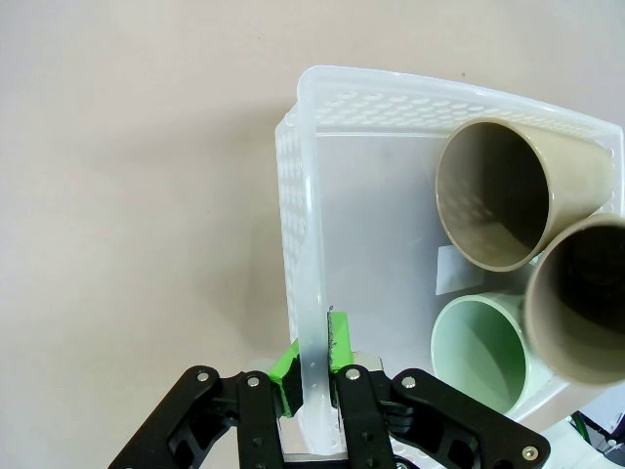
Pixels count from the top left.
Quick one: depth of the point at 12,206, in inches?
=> 7.6 inches.
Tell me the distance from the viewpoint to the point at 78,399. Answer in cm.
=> Its depth is about 23.1 centimeters.
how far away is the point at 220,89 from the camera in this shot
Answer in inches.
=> Estimated at 8.3 inches.
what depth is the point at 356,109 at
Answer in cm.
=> The camera is 18.1 centimeters from the point at 356,109.
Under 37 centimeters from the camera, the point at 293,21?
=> Yes
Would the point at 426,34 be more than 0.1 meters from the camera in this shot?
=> Yes
